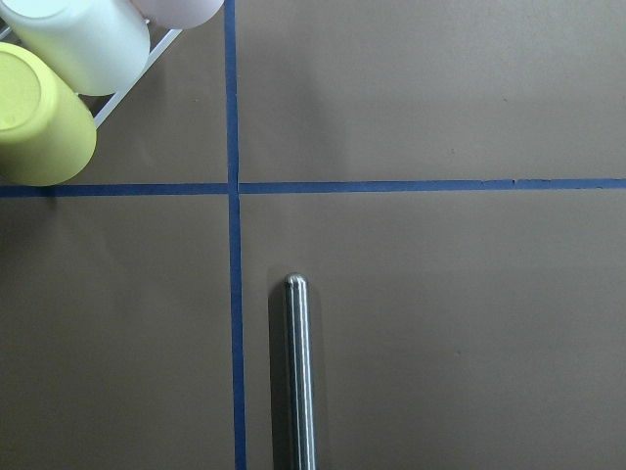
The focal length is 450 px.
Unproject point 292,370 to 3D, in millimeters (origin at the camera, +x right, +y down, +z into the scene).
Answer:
(-18, 119, 403)

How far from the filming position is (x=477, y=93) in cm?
43.4

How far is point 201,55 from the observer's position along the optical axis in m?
0.41

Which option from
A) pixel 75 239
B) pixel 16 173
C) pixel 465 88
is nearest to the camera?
pixel 16 173

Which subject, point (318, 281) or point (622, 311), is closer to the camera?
point (318, 281)

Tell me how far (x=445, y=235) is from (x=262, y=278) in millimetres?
177

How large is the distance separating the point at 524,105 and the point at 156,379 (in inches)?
16.88

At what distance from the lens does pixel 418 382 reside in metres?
0.43

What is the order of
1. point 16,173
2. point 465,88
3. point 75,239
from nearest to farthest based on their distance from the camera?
point 16,173
point 75,239
point 465,88

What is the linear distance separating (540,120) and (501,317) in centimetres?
19.4

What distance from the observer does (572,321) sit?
0.44m

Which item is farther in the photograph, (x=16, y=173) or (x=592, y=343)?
(x=592, y=343)

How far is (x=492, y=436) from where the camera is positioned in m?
0.43

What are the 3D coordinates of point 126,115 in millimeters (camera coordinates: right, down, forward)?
(-165, -108, 403)

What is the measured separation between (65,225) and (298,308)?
0.714ft

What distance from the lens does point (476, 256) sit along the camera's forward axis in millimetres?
434

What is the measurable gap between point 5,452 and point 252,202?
0.30 meters

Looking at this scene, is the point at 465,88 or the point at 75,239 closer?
the point at 75,239

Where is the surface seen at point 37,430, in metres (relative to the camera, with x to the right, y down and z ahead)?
(-0.238, 0.167, 0.391)

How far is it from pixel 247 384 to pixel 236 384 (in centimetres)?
1.1

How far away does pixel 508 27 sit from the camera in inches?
17.22

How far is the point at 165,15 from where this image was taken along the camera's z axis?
31.3cm

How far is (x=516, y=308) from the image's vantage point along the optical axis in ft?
1.43
